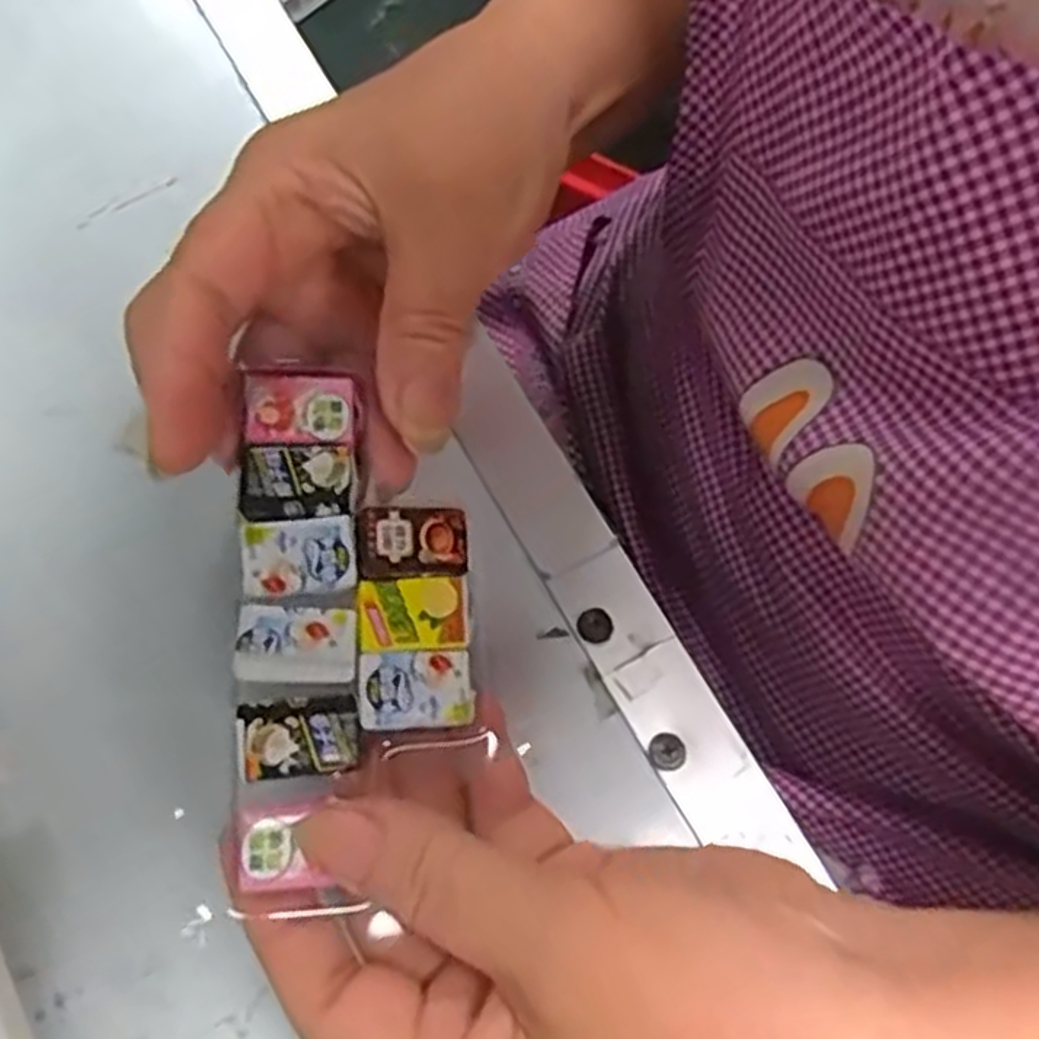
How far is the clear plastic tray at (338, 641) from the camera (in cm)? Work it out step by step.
Opposite edges: (348, 373), (338, 916)
True span ≈ 12.2 cm
Span in the image = sqrt((348 - 338)^2 + (916 - 373)^2) = 543 px
Focal length ≈ 990 px
Distance from the camera = focal length * true span / span in the image = 990 * 12.2 / 543 = 22.2 cm
